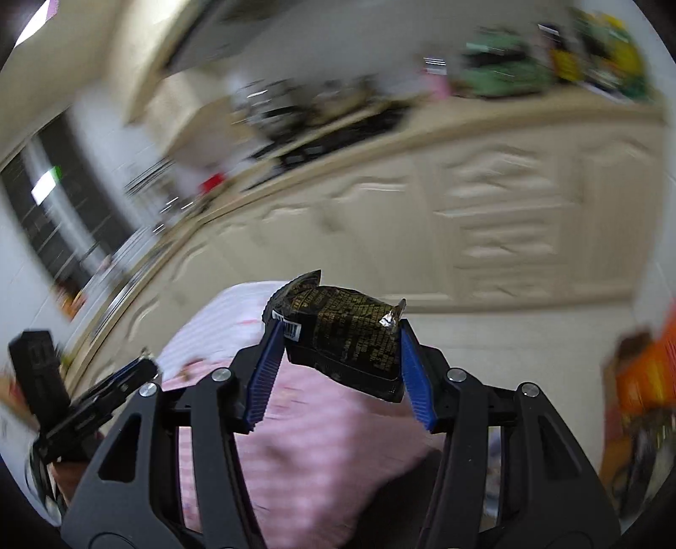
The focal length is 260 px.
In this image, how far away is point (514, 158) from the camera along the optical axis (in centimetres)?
51.4

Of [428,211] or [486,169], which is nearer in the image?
[486,169]

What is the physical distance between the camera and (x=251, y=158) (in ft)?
3.574

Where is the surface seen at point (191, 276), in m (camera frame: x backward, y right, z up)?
(-1.269, -0.816, -0.088)

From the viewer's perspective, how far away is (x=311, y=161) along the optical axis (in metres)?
0.876

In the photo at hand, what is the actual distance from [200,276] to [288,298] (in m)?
1.409

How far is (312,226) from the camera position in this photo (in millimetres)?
1014

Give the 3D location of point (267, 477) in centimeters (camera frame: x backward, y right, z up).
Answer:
(-20.2, -7.8, -23.6)

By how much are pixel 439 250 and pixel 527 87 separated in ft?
1.996

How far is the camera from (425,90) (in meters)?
0.931

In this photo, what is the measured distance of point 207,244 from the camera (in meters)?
1.364

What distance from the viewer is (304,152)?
91.6 cm

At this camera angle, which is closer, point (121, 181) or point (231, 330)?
point (231, 330)

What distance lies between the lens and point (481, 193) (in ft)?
2.069

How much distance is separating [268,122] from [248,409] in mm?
1176

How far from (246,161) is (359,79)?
3.812 feet

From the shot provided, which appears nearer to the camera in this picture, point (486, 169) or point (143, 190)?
point (486, 169)

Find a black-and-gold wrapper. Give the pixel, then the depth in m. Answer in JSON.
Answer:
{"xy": [342, 334], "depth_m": 0.117}
